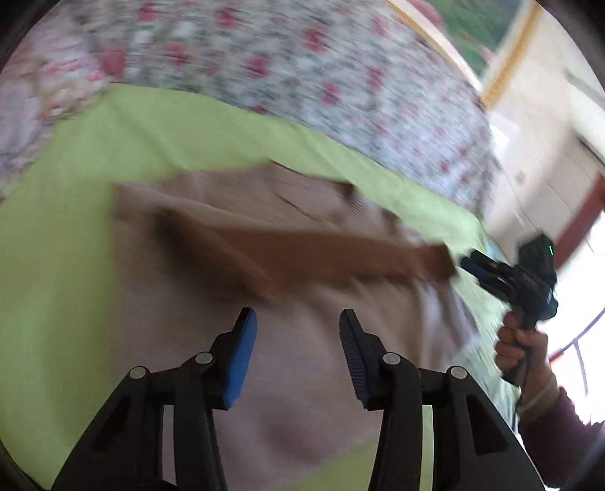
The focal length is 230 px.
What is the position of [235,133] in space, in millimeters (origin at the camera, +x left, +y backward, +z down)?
(103, -323, -189)

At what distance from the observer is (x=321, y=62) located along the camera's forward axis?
1.010 ft

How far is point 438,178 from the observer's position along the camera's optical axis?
626 millimetres

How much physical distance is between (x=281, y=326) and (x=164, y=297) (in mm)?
100

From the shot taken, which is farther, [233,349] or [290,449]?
[290,449]

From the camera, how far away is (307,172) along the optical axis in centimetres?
35.3

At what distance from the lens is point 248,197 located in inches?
10.61

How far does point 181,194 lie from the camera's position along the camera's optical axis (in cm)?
22.1

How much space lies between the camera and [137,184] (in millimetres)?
200

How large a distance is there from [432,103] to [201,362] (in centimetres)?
68.0

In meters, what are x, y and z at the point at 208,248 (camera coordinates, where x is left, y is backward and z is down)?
(0.076, -0.184, -0.004)

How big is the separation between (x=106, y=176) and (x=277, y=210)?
0.213 metres

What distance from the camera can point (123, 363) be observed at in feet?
0.381

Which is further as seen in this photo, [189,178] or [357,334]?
[189,178]

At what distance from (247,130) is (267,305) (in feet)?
0.948

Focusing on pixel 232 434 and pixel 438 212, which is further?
pixel 438 212

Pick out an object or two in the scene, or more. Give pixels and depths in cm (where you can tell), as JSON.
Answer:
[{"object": "brown band", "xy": [321, 253]}, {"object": "small beige-pink garment", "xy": [295, 370]}, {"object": "window", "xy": [582, 287]}, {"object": "lime-green sheet", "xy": [68, 246]}, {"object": "floral bedspread", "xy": [284, 68], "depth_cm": 31.1}]

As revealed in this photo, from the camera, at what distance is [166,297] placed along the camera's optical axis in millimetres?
160
